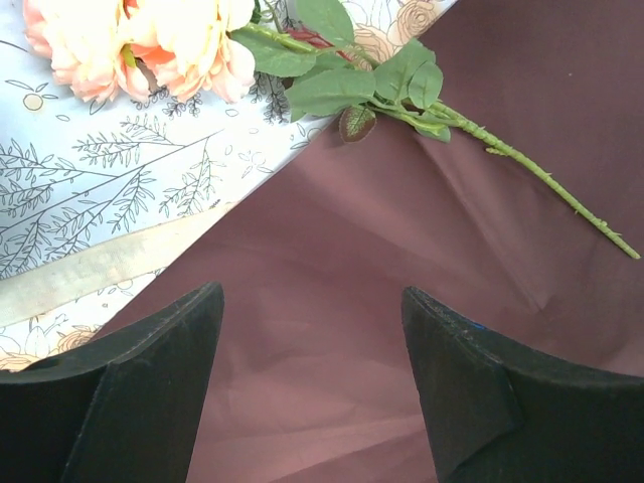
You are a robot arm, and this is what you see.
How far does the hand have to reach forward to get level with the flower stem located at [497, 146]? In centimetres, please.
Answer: 13.4
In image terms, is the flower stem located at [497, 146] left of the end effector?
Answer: No
